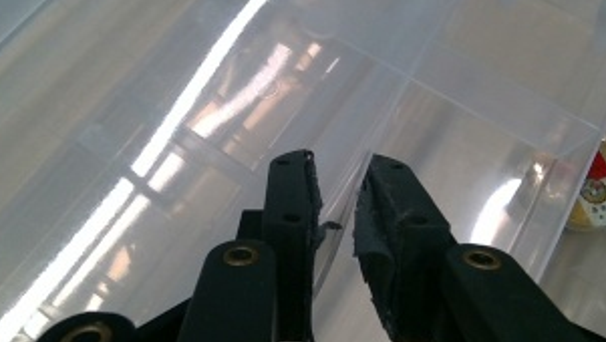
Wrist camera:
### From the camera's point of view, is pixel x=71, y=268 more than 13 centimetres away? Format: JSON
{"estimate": true}

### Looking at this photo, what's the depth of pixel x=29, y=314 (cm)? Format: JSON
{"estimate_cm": 26.5}

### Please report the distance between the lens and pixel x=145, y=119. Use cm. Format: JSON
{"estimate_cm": 31.5}

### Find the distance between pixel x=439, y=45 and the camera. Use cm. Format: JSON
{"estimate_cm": 33.8}

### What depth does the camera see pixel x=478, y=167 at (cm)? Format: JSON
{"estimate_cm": 30.1}

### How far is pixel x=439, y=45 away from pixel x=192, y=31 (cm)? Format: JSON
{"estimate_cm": 19.4}

